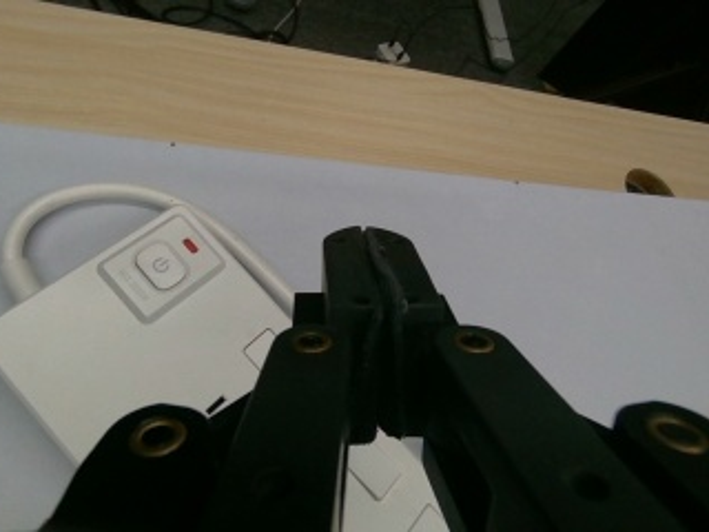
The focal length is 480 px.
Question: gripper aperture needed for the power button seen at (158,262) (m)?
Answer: Roughly 0.018 m.

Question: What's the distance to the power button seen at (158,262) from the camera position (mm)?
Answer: Estimated at 178 mm.

